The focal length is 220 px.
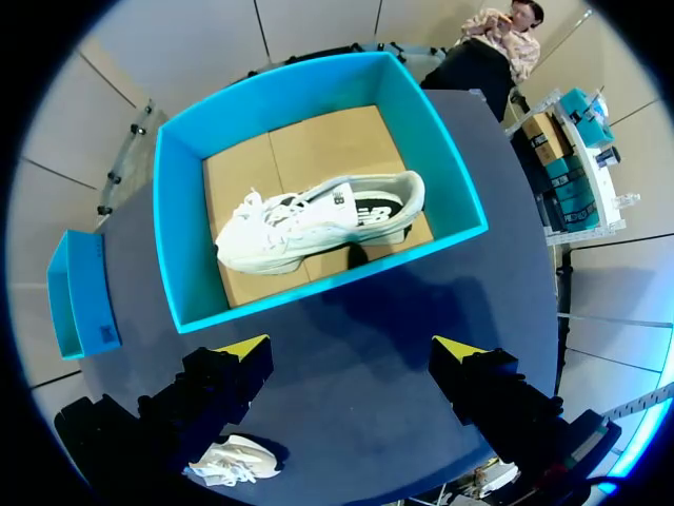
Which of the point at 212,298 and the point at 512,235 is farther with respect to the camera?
the point at 512,235

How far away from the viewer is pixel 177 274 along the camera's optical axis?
0.21m

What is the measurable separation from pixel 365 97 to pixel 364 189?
0.669ft

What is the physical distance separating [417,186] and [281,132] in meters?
0.28

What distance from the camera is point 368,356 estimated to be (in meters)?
0.34

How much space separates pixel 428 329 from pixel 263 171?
38.6 centimetres

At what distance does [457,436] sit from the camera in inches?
13.22

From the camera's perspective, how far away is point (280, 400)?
0.32 meters

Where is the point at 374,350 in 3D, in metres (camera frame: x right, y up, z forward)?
(0.036, -0.148, 0.337)

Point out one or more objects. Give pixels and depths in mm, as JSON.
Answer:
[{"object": "shoebox", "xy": [180, 241], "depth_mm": 230}]

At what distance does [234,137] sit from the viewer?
31.2 centimetres

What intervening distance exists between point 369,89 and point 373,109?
0.05m

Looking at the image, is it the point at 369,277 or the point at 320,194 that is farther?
the point at 369,277

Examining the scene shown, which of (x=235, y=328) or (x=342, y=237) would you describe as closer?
(x=342, y=237)

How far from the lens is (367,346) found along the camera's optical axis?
0.34 meters

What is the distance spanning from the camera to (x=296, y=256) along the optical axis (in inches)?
10.61

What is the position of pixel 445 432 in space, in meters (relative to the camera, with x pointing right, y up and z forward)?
(0.202, -0.371, 0.335)

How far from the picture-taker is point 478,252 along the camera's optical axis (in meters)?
0.36
